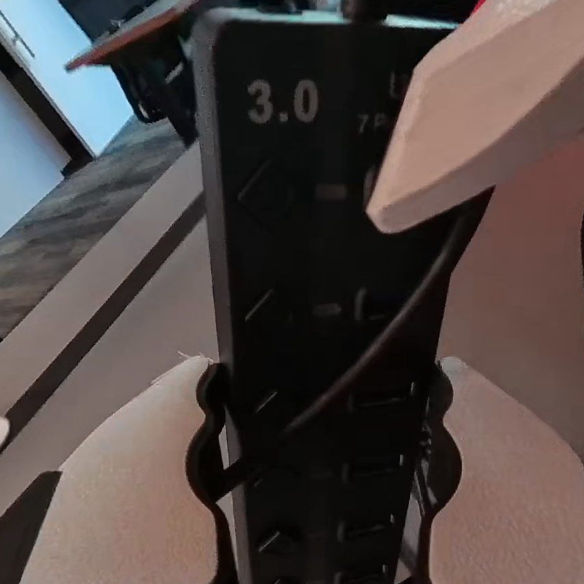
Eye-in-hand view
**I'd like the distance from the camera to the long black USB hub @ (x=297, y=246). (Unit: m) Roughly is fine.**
0.10 m.

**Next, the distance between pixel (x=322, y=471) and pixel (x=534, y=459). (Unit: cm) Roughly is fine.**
5 cm.

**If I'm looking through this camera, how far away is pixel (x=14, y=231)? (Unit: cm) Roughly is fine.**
457 cm.

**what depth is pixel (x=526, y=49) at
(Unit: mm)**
81 mm.

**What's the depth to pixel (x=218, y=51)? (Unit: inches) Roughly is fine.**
4 in.

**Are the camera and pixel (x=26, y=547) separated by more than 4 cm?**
Yes.

